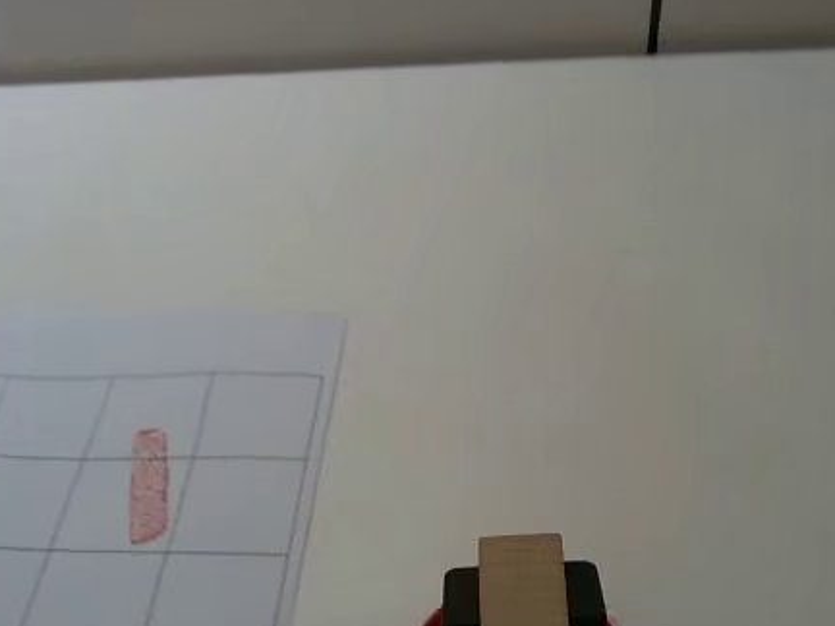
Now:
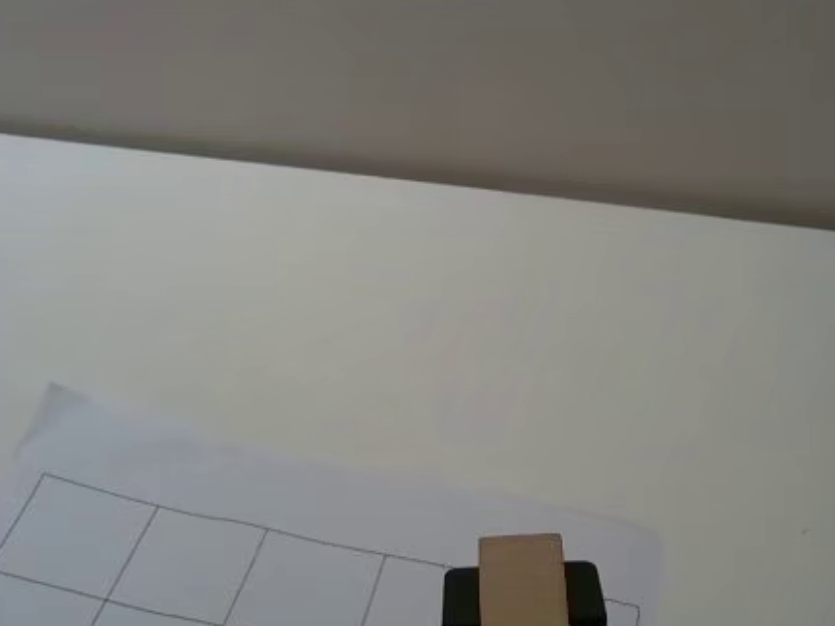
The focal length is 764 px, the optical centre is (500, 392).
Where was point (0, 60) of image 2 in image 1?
out of view
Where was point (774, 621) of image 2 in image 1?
[446, 376]
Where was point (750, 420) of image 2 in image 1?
[432, 224]
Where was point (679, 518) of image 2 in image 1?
[368, 311]
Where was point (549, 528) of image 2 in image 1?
[257, 337]
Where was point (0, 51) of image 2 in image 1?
out of view
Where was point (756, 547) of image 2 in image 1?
[434, 323]
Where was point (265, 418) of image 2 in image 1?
[3, 291]
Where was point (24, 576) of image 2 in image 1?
out of view
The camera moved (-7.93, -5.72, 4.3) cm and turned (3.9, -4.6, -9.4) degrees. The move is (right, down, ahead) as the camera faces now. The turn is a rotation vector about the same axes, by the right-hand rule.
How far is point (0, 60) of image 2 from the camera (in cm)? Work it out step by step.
In image 1: out of view, so can't triangulate
Depth by eye ≈ 33.4 cm
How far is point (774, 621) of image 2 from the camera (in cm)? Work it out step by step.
In image 1: (446, 376)
Lens distortion: small
Without the rotation = (446, 376) rotated by (-3.9, 4.6, 9.4) degrees = (506, 424)
Disparity in x = 506 - 774 = -268 px
Pixels from centre = 506 - 500 = 6 px
Depth = (focal length × move right - pixels from centre × move ahead) / disparity = (764 × (-7.93) - 6 × 4.3) / (-268) = (-6058.52 - 25.8) / (-268) = -6084.32 / (-268) = 22.7 cm
